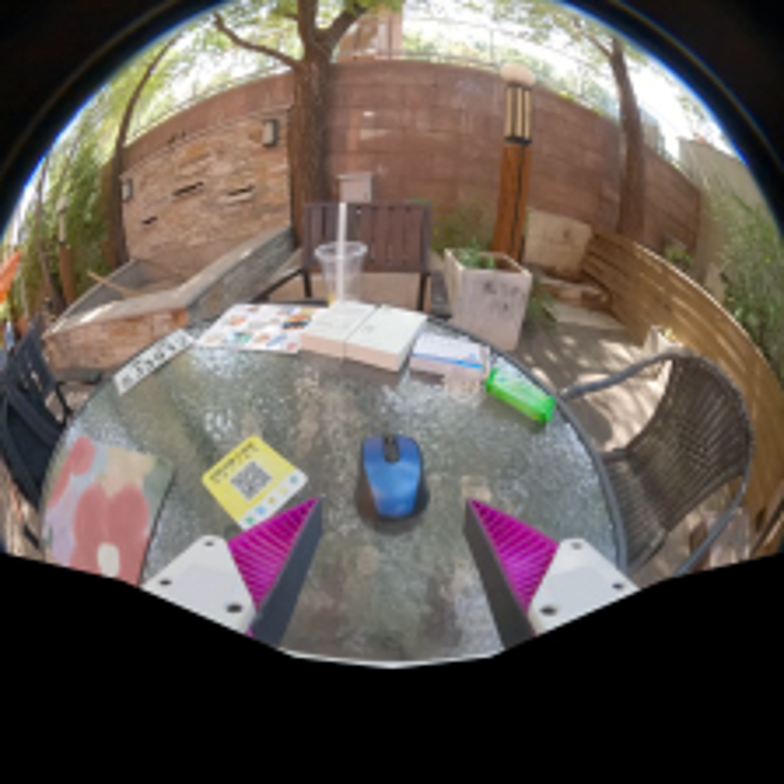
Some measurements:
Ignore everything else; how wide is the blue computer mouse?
5.5cm
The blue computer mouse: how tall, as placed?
3.1cm
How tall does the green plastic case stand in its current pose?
1.8cm
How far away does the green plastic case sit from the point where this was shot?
33.6cm
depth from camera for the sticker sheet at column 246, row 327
47.9cm
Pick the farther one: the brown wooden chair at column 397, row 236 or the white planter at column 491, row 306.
The white planter
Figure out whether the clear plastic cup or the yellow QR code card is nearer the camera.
The yellow QR code card
